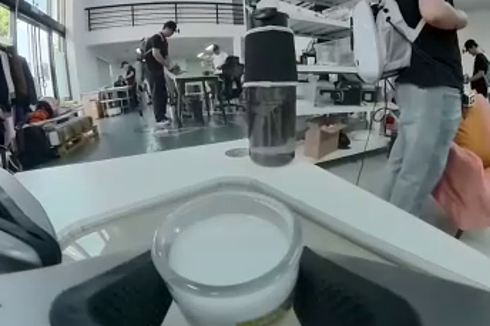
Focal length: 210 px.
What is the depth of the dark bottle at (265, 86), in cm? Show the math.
Real span ≈ 8.2 cm
Edges: (244, 86), (295, 86)
Apparent span = 295 - 244 = 51 px
Distance from the camera = focal length · real span / apparent span = 210 · 8.2 / 51 = 33.8 cm
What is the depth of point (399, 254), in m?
0.148
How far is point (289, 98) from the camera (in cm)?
33.3
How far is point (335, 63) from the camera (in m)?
2.115
